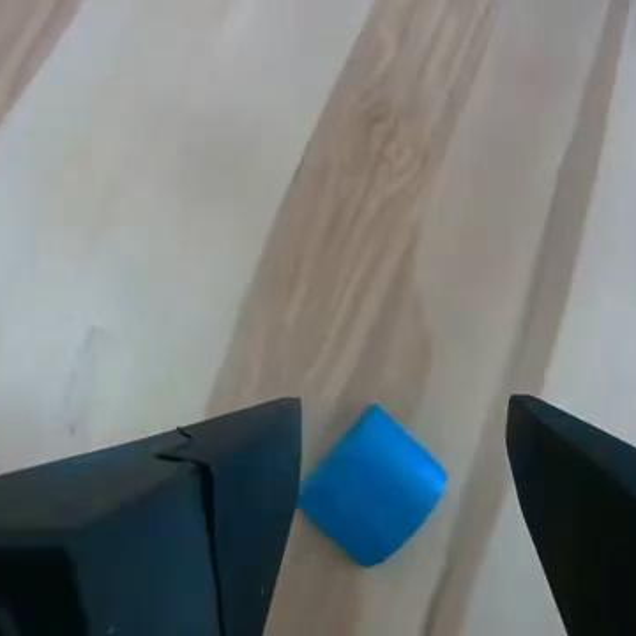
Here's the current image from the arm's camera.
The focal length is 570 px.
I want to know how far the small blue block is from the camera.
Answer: Approx. 158 millimeters
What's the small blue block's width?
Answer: Approx. 37 millimeters
